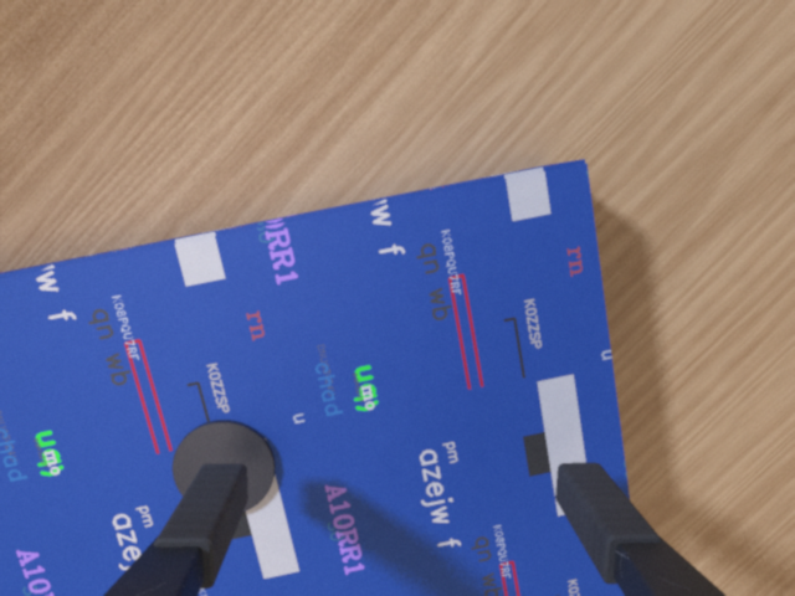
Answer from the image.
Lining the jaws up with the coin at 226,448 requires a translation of 4.2 cm left and 0.1 cm up.
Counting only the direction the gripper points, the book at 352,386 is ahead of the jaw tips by 1.9 cm.
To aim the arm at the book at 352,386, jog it 1.2 cm left and 1.6 cm up.
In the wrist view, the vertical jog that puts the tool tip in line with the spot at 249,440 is 0.3 cm up.
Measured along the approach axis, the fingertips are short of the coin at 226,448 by 1.6 cm.
